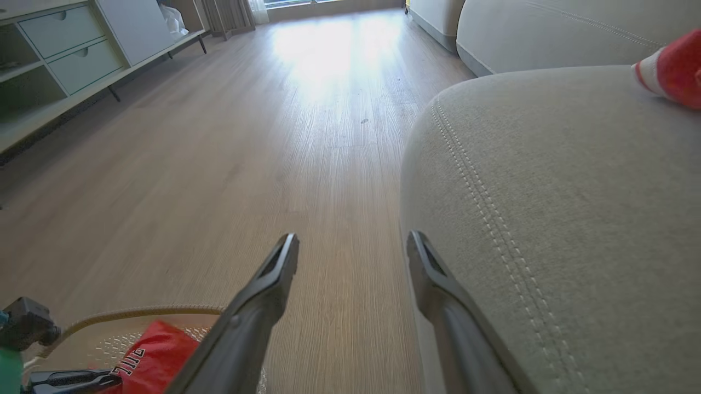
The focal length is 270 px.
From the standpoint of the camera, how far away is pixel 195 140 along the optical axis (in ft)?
3.492

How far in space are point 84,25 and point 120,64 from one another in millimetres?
220

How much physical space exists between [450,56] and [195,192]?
1.436m

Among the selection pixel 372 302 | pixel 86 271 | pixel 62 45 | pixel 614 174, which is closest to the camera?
pixel 614 174

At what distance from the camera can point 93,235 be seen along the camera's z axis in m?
0.723

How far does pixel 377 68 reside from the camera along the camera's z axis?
1.441m

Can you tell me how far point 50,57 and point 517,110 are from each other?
1.637m

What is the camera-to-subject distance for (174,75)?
1.841 meters

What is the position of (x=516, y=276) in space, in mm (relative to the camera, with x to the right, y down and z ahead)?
(95, 45, 155)

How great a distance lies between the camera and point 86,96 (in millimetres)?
1162

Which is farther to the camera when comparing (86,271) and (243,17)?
(243,17)

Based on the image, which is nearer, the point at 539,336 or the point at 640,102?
the point at 539,336

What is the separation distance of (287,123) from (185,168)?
0.400 m

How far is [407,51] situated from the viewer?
1600mm

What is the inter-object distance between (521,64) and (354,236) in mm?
718

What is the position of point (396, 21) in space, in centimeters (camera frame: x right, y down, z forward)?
(39.6, -150.6, 227.9)

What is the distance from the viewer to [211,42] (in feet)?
8.234

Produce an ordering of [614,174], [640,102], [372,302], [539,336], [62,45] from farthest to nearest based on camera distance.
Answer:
[62,45] > [372,302] > [640,102] > [614,174] > [539,336]

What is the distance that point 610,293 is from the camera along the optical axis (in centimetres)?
12.3

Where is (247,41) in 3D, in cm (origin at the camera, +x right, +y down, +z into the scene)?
(-90.3, -138.7, 236.8)

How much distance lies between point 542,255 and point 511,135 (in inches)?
4.67

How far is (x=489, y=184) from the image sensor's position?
20.5cm

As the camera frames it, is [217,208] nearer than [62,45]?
Yes
